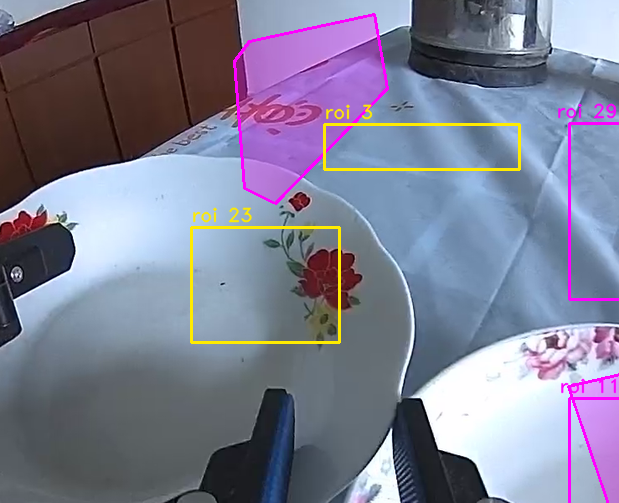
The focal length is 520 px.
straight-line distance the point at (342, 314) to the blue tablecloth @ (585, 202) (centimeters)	22.5
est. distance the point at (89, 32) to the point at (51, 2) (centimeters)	47.5
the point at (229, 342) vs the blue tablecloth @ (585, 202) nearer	point at (229, 342)
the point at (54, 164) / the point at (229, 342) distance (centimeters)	189.3
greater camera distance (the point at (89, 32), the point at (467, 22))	point at (89, 32)
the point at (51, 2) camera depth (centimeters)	190.4
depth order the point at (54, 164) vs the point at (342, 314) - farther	point at (54, 164)
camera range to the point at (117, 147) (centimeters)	199.5
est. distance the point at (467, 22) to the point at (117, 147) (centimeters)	180.8
